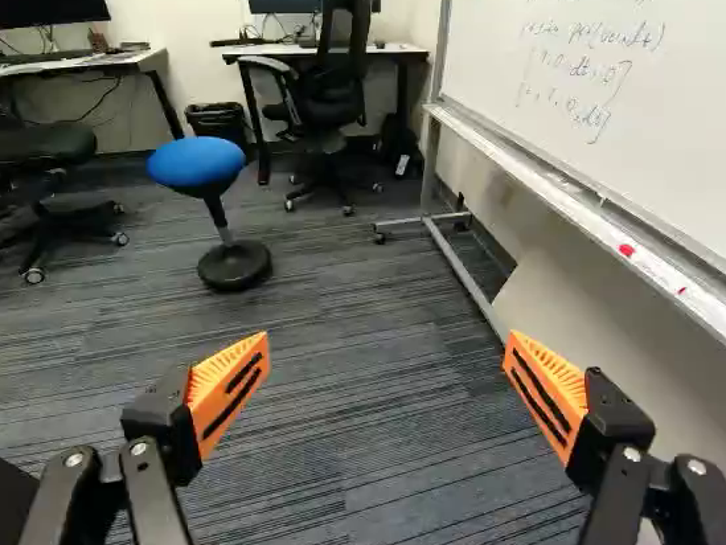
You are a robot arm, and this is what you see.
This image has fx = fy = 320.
- I need to know: is the black office chair at (x=322, y=98) over 3 feet from the camera? (yes/no)
- Yes
- Does the spot at (x=614, y=101) lie farther from the camera than the blue-topped stool at (x=195, y=162)? (yes/no)
- No
- Is the spot at (x=279, y=265) further back in the scene than the spot at (x=161, y=138)? (yes/no)
- No
- The spot at (x=91, y=97) nearer to the lens than the spot at (x=542, y=459)? (yes/no)
- No
- I'd like to know the distance between the black office chair at (x=322, y=98) and the blue-topped stool at (x=195, y=162). In feet, please.
- 2.8 feet
- I'd like the distance from the camera to the spot at (x=393, y=94). In feet, please.
- 8.4 feet
- What's the distance between the spot at (x=42, y=312) and the spot at (x=91, y=97)? In feet, please.
- 5.7 feet
